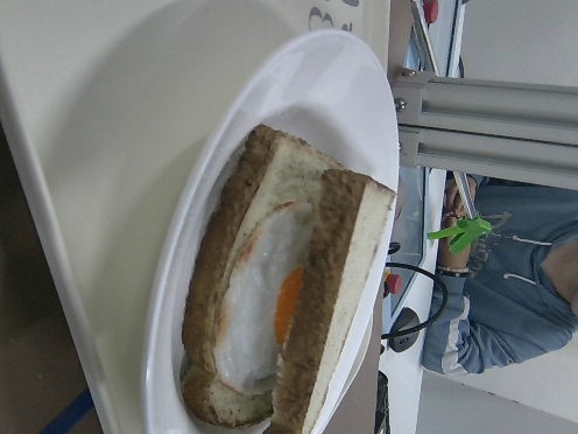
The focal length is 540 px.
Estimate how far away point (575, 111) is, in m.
0.331
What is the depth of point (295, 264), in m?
0.230
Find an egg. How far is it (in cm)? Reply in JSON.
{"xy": [261, 295], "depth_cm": 22.6}
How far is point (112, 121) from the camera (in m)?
0.170
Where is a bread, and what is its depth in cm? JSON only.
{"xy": [282, 170], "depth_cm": 21.4}
